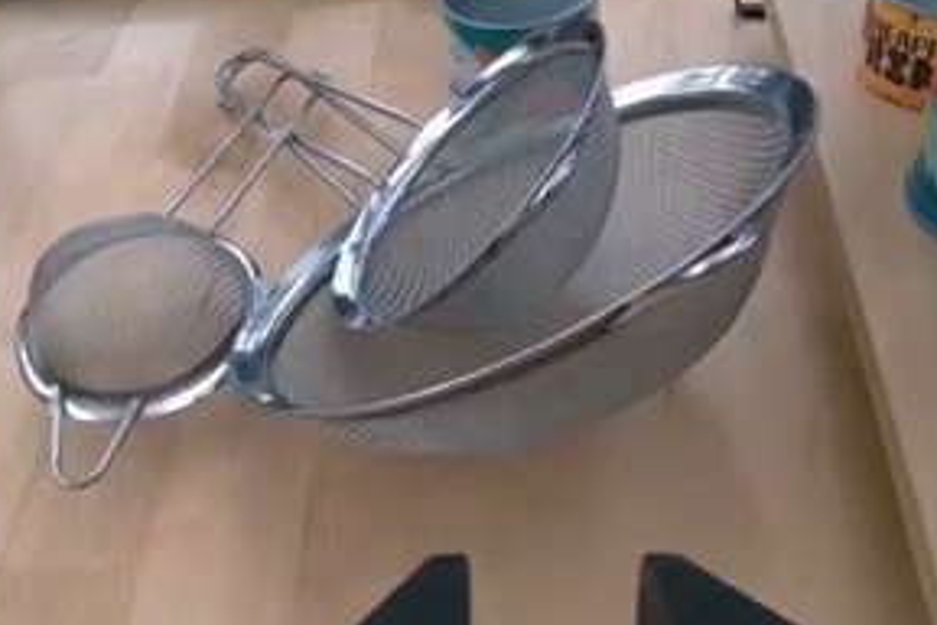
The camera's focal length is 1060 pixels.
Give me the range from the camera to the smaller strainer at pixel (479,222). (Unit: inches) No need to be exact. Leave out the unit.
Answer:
12
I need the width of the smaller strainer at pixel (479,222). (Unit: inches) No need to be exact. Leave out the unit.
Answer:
4
